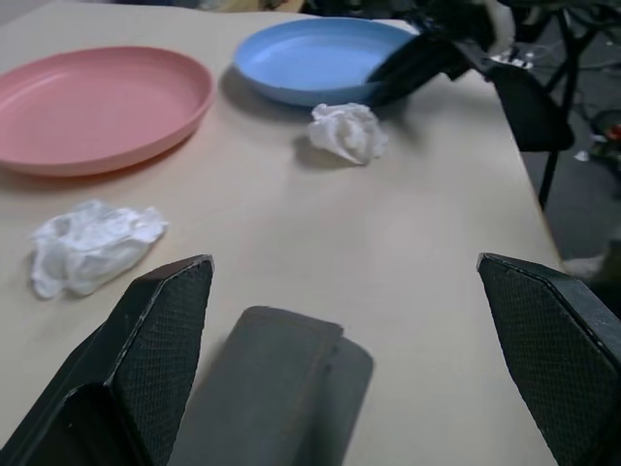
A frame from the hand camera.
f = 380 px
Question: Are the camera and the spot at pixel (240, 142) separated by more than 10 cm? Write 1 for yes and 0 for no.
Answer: 1

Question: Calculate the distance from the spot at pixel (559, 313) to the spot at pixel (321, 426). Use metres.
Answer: 0.099 m

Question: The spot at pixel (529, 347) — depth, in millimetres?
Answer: 80 mm

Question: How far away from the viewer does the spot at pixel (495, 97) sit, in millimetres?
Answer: 376 mm

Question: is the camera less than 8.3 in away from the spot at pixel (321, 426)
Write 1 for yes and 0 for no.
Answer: 1

